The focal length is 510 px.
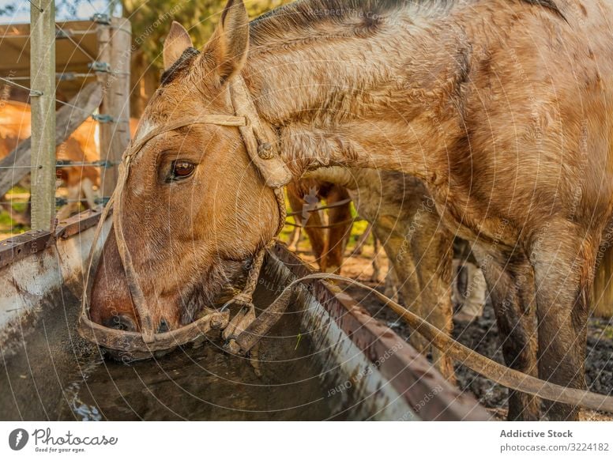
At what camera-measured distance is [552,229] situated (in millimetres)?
1624

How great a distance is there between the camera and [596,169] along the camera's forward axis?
1623mm

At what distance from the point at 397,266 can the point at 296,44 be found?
1.63 metres

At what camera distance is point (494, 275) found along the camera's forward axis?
2.12m

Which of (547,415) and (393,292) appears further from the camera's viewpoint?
(393,292)

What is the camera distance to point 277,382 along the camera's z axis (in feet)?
5.08

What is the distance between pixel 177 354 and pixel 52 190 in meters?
1.15

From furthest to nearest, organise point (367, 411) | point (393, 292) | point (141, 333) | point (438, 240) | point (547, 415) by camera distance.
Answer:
point (393, 292) > point (438, 240) > point (547, 415) > point (141, 333) > point (367, 411)

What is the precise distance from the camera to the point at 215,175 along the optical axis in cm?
155

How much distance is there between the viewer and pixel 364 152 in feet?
5.62

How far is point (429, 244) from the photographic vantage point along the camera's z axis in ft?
8.80

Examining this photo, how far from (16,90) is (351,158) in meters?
6.53

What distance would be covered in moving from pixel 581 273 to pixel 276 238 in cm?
103

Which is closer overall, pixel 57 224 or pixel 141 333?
pixel 141 333

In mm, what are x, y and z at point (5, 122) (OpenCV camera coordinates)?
(-3340, -1186, 5629)

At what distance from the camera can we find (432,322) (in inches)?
109

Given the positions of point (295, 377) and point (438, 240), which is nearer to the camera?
point (295, 377)

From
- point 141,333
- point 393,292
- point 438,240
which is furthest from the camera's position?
point 393,292

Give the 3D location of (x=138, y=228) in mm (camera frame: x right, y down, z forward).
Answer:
(-501, -6, 1513)

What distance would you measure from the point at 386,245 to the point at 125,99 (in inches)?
79.5

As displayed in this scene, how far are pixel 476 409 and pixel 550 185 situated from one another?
3.07ft

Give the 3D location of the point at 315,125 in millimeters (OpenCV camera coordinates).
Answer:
(30, -347, 1679)

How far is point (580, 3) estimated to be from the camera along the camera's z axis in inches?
69.5
